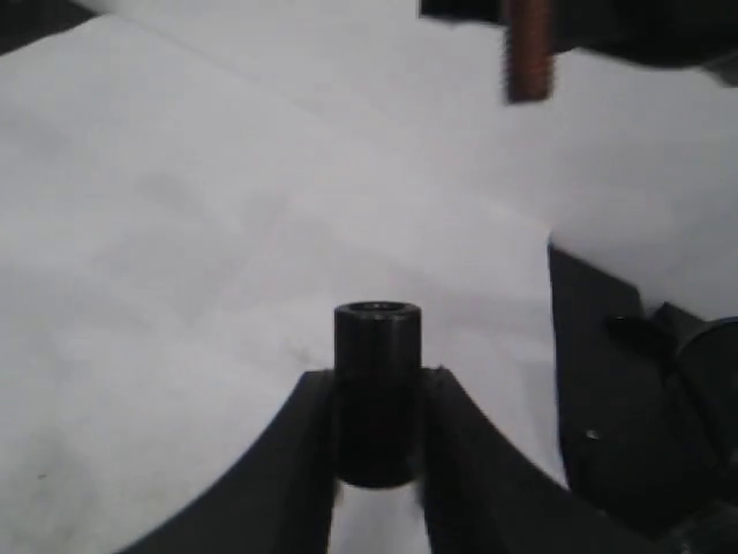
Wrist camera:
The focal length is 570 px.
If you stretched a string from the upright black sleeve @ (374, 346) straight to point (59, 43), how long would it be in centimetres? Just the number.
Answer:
57.7
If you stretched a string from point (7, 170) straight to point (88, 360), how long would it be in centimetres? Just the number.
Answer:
17.5
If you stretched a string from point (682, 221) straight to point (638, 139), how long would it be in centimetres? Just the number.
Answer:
11.4
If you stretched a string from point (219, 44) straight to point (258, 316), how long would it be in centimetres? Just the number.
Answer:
38.3
